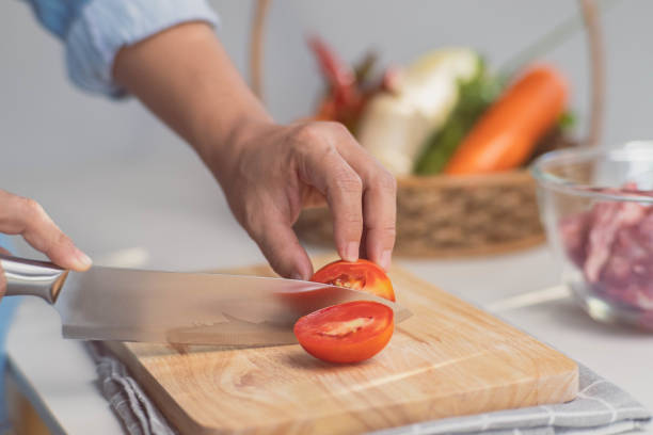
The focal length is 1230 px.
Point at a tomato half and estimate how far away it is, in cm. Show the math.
Pixel: (346, 331)
Edges: (297, 338), (394, 324)
Apparent span = √((394 - 297)² + (338 - 324)²) = 98 px
Real span ≈ 5.7 cm
Distance = focal length · real span / apparent span = 1230 · 5.7 / 98 = 71.5 cm
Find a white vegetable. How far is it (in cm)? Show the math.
Pixel: (415, 107)
Edges: (375, 156), (466, 48)
Apparent span = √((466 - 375)² + (156 - 48)²) = 141 px
Real span ≈ 13.2 cm
Distance = focal length · real span / apparent span = 1230 · 13.2 / 141 = 115.1 cm
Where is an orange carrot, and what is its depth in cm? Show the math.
Pixel: (512, 124)
Edges: (450, 174), (561, 77)
Apparent span = √((561 - 450)² + (174 - 77)²) = 147 px
Real span ≈ 13.6 cm
Distance = focal length · real span / apparent span = 1230 · 13.6 / 147 = 113.8 cm
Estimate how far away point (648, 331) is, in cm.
83.6
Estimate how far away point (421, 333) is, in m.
0.769
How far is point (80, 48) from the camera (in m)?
0.911
